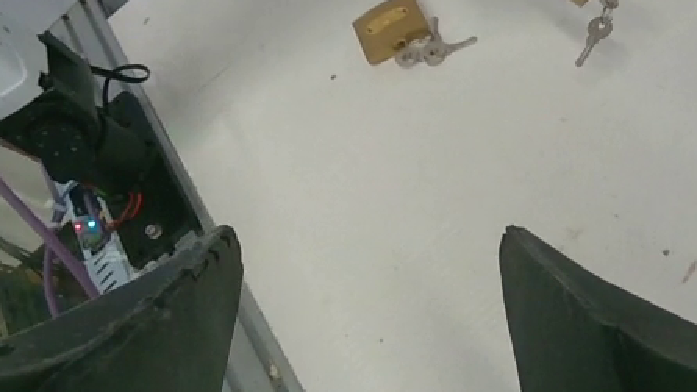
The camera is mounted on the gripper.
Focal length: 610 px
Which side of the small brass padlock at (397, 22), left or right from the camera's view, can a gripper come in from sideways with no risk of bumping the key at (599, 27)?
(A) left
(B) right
A
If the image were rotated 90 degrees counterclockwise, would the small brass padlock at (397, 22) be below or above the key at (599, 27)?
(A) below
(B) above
A
